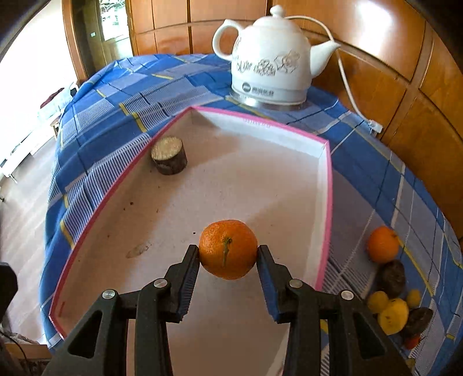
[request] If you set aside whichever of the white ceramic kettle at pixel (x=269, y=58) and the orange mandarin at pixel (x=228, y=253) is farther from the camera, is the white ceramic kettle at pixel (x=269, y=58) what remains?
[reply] no
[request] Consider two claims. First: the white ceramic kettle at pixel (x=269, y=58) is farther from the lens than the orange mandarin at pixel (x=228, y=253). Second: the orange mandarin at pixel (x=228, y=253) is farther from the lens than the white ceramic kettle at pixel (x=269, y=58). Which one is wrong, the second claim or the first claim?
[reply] the second claim
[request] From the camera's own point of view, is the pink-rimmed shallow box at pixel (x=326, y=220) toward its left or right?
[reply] right
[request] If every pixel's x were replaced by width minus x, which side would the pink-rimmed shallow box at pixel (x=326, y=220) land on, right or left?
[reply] left
